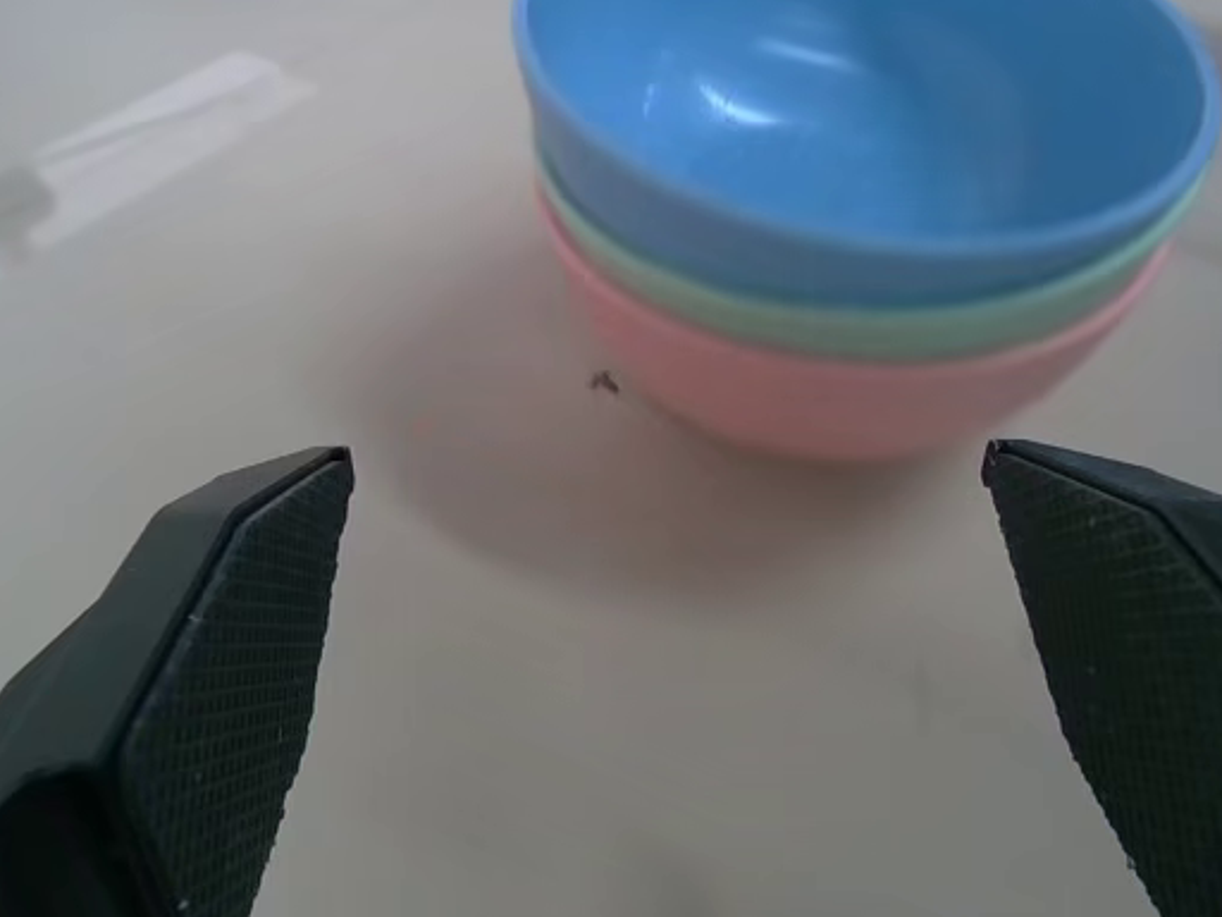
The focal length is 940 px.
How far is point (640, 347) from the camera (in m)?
0.189
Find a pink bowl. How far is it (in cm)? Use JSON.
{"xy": [826, 390], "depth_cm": 17.1}
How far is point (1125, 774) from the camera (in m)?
0.077
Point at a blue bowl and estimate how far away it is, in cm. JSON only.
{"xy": [846, 82], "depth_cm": 26.0}
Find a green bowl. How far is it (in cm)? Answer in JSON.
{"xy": [872, 309], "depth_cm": 15.8}
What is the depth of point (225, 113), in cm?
37.8
